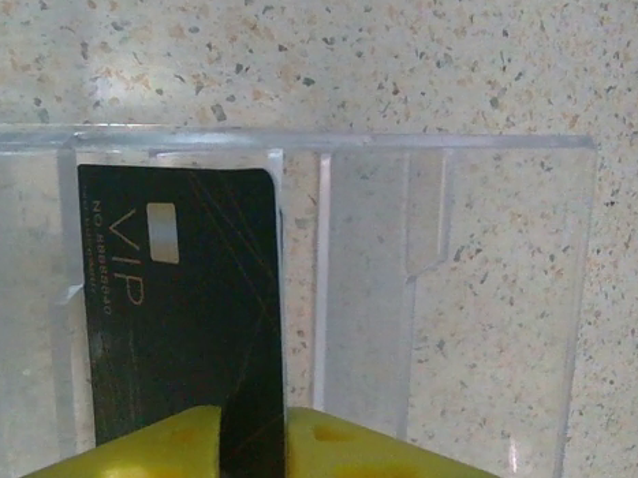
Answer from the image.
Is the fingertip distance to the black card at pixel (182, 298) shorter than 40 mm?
yes
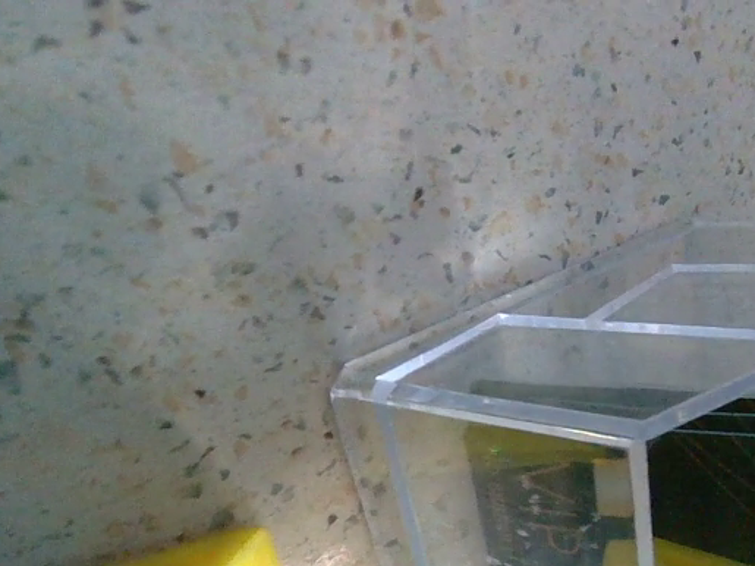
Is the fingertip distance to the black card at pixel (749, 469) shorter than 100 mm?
yes
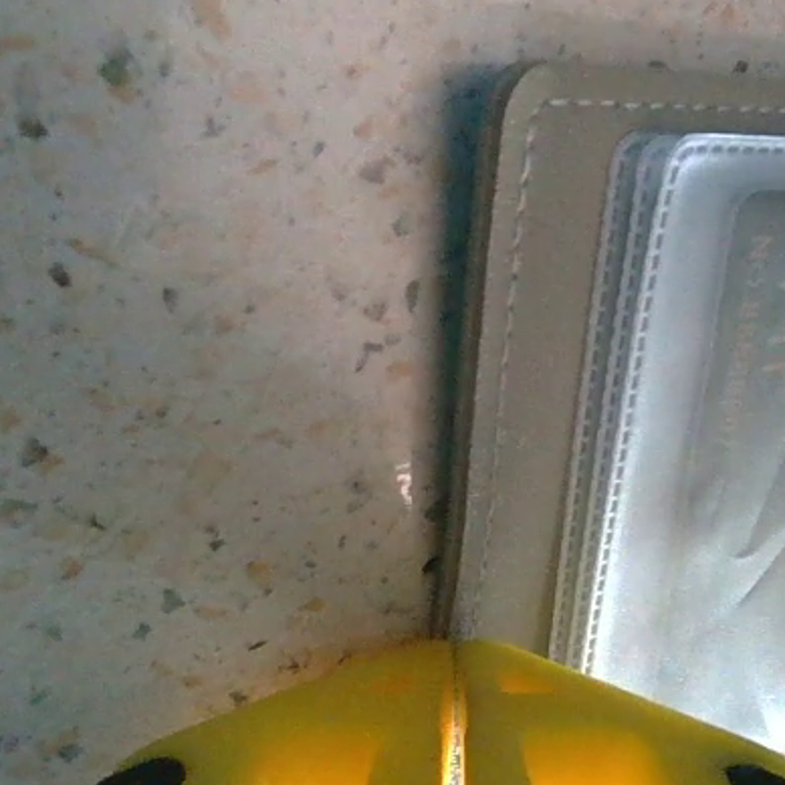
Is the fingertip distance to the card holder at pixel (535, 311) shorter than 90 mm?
yes
